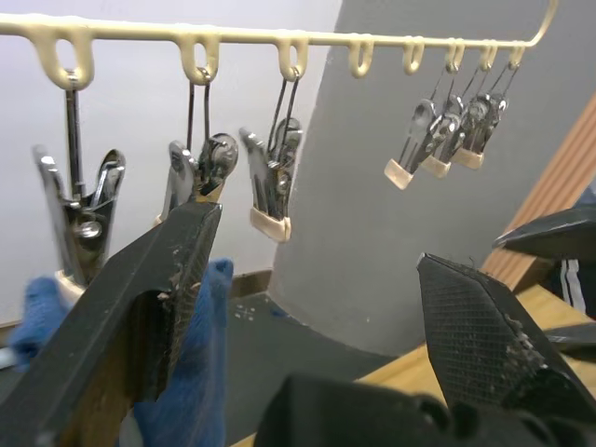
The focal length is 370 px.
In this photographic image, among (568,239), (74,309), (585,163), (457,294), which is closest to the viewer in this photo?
(74,309)

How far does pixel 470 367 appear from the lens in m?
0.073

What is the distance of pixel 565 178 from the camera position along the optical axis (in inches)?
16.76

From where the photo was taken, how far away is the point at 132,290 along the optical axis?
6.3 cm

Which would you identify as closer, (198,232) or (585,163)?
(198,232)

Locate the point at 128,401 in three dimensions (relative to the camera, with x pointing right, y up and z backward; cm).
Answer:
(-3.0, -3.2, -6.4)

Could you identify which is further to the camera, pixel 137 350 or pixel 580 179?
pixel 580 179

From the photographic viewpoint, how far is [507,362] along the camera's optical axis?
6.6cm

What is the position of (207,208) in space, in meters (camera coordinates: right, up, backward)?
(-0.023, 0.004, -0.091)

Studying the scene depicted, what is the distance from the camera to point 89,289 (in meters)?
0.064

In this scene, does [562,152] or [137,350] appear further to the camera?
[562,152]

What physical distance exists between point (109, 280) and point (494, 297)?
0.076 meters

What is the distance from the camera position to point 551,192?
44.3cm

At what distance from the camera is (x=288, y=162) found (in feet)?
0.537

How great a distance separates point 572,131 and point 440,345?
448mm

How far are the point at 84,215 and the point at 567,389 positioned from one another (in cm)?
13.3

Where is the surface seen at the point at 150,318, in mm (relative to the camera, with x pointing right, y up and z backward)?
(-26, -17, -64)

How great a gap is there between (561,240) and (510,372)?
0.397 feet

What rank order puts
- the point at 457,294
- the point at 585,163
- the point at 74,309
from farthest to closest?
the point at 585,163, the point at 457,294, the point at 74,309

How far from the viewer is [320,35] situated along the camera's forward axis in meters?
0.165

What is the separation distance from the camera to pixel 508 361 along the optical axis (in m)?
0.066

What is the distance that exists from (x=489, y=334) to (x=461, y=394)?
0.014 metres
